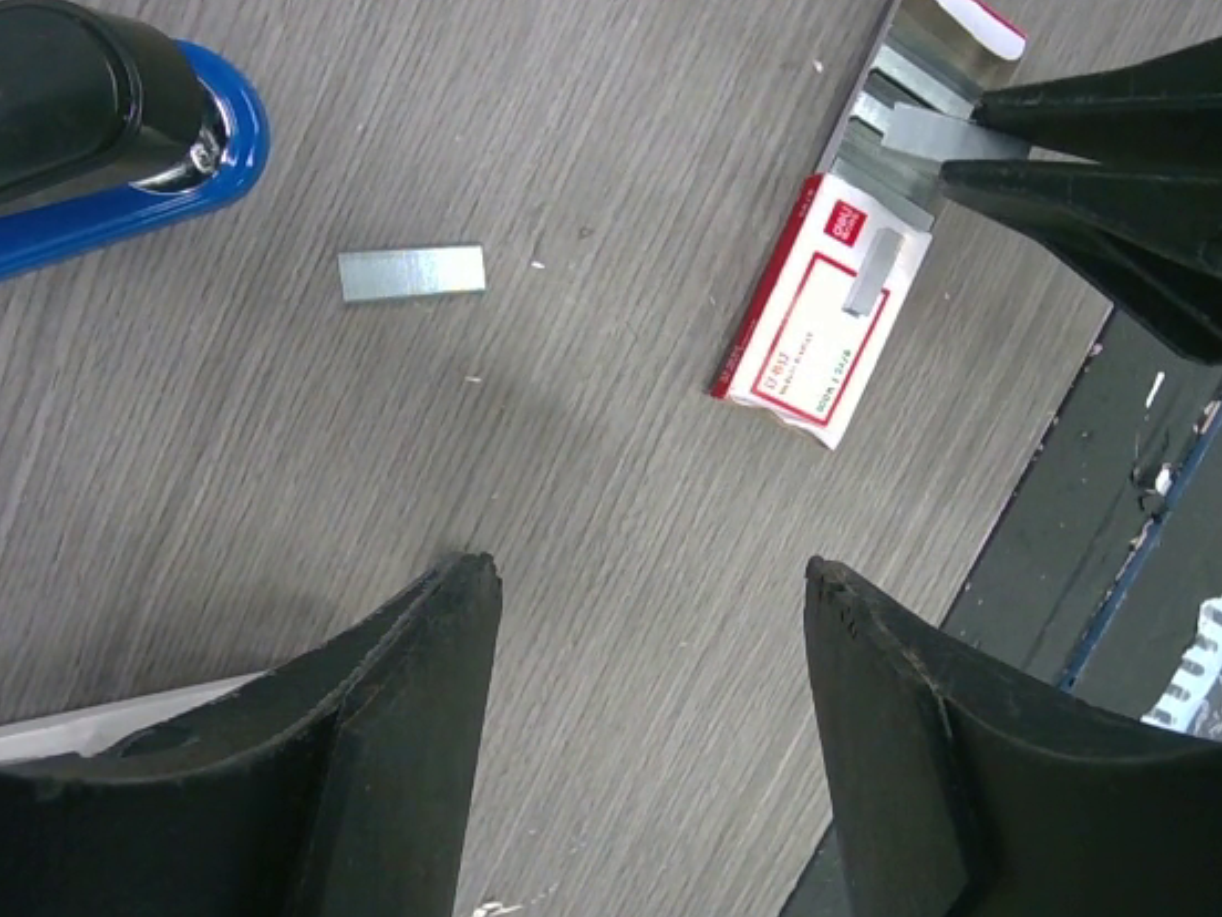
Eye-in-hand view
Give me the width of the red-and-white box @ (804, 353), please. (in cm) Roughly 4.0 cm.
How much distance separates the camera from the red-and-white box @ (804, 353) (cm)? Roughly 24.2 cm.
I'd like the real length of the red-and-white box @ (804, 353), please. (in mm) Roughly 65 mm.
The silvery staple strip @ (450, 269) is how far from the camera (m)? Roughly 0.222 m.
